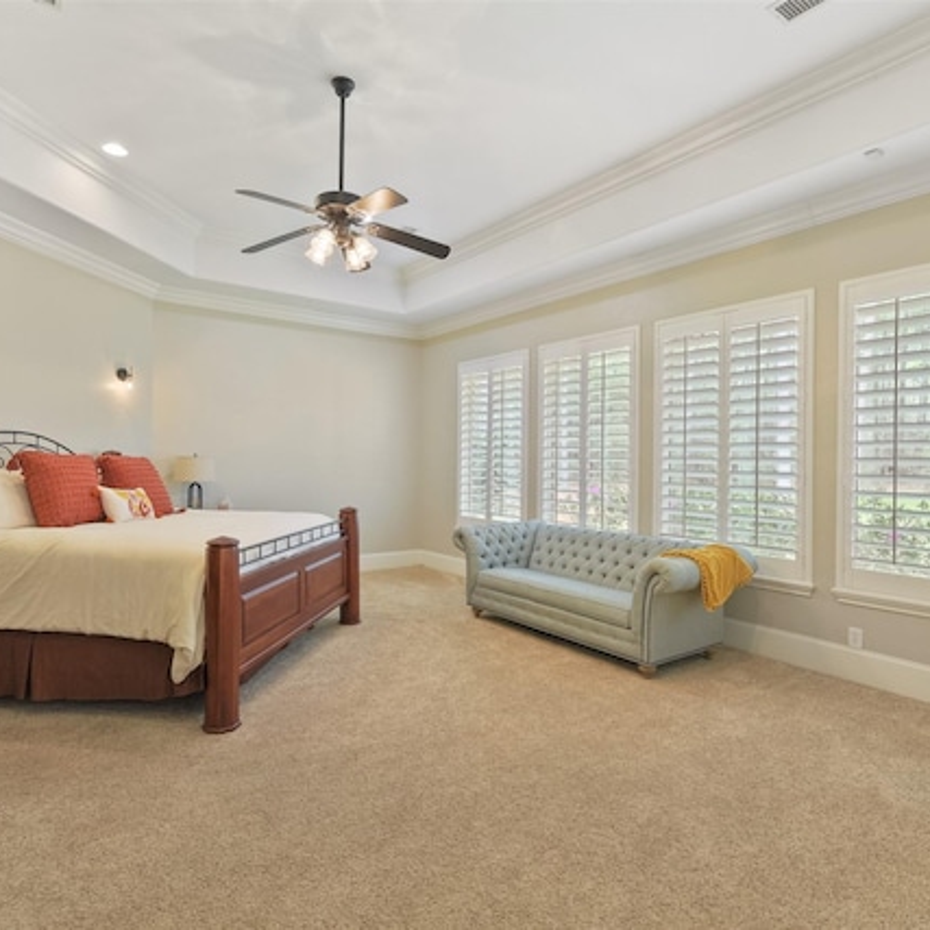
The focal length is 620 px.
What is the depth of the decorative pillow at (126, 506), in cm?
427.7
